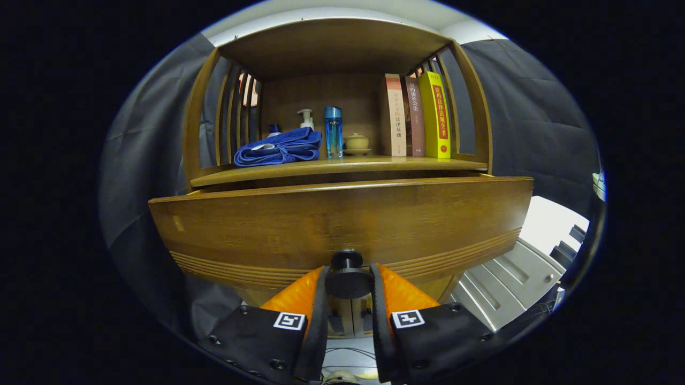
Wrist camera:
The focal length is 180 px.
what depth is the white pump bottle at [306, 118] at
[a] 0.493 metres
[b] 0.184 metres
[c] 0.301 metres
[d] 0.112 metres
a
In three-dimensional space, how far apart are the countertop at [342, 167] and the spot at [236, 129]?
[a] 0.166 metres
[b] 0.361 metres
b
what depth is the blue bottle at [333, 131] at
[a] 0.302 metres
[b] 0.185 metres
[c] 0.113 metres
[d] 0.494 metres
d
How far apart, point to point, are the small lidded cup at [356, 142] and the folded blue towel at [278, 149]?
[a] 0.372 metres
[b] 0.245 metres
b
